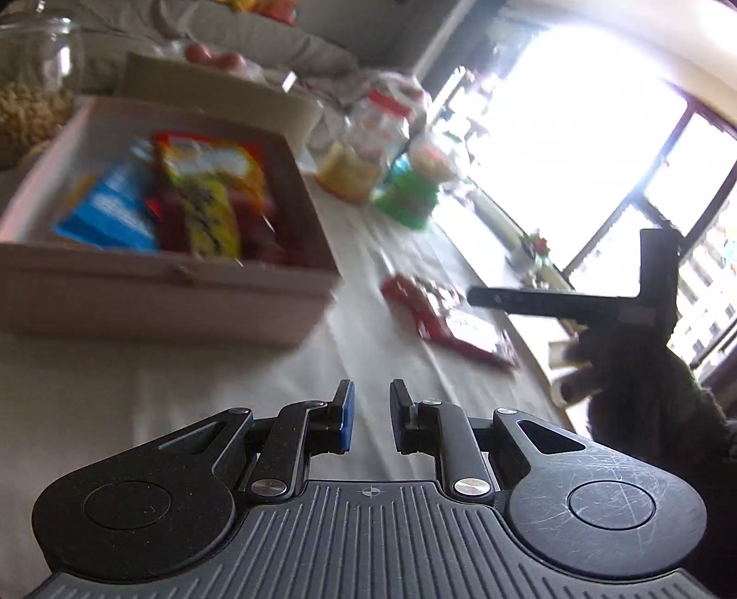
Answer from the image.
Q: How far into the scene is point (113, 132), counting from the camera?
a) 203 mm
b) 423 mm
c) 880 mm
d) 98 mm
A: a
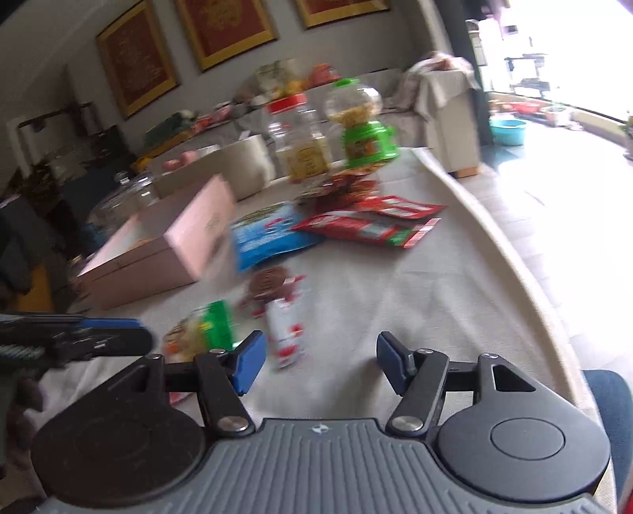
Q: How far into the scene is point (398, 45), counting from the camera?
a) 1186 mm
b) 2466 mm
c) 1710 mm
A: c
